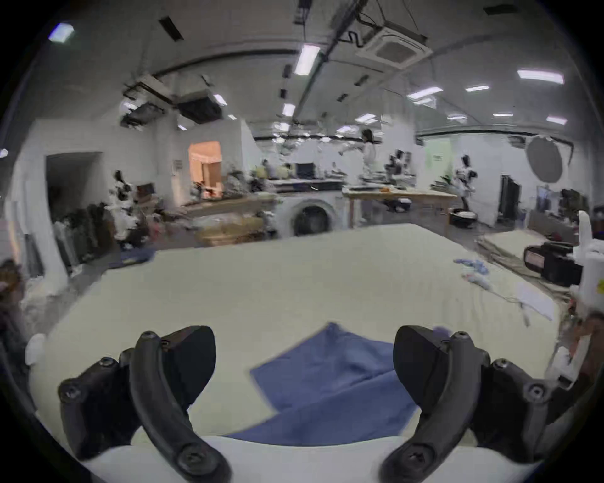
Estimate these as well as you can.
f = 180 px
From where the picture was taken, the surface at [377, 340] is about 0.349 m away.
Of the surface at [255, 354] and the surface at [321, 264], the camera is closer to the surface at [255, 354].
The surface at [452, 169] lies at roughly 3.439 m from the camera.
